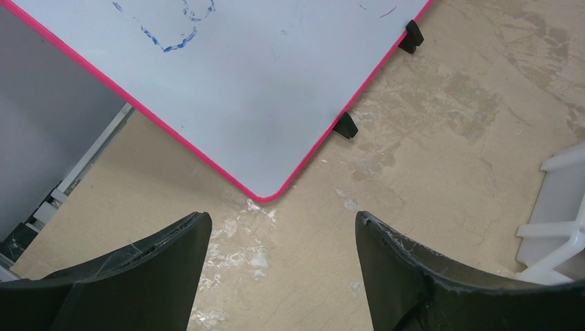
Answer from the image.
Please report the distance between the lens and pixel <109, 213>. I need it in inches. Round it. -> 13 in
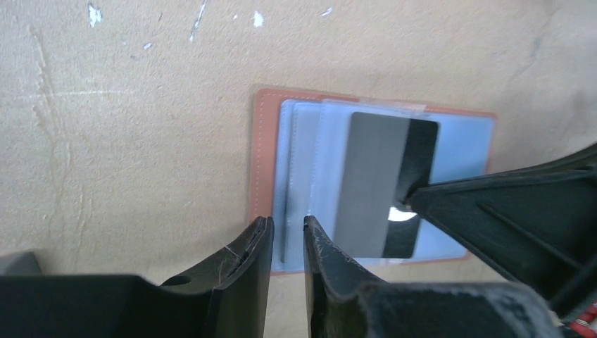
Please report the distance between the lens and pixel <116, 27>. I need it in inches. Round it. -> 5 in
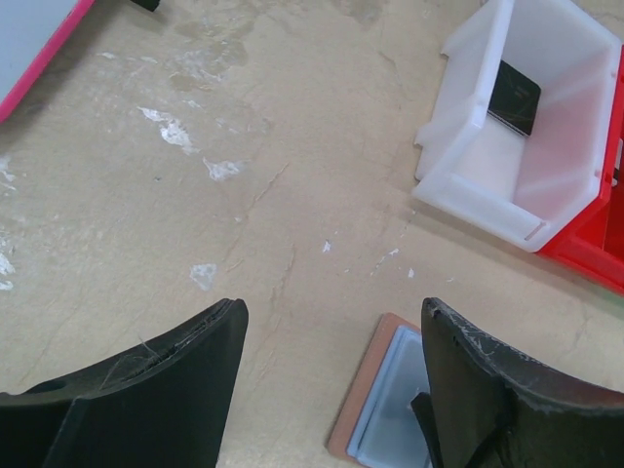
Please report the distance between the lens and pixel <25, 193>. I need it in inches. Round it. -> 10 in
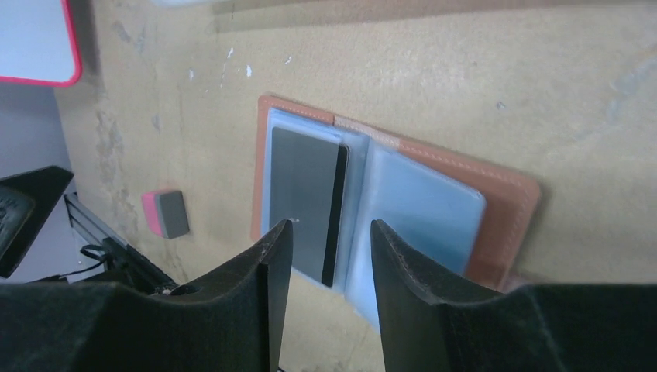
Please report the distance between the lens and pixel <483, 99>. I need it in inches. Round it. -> 5 in
